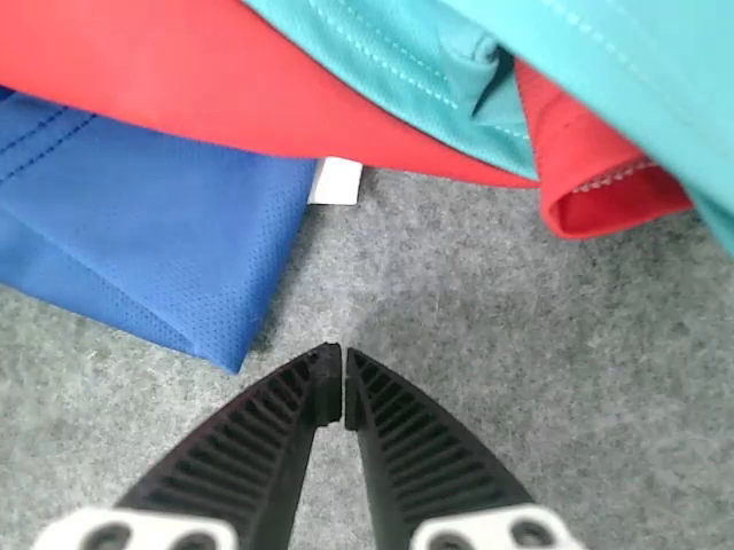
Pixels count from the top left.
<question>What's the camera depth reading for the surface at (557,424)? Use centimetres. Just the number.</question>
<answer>12.9</answer>
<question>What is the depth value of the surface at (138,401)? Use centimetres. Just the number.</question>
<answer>14.8</answer>
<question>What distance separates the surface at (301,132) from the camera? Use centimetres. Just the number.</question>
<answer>12.2</answer>
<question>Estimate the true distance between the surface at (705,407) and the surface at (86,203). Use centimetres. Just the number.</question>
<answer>17.0</answer>
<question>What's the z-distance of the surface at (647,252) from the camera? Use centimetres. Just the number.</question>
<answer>12.9</answer>
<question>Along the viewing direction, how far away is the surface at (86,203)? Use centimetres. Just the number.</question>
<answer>14.5</answer>
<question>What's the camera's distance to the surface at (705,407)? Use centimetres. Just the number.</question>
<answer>12.4</answer>
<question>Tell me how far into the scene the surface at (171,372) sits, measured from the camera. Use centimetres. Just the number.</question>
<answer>14.7</answer>
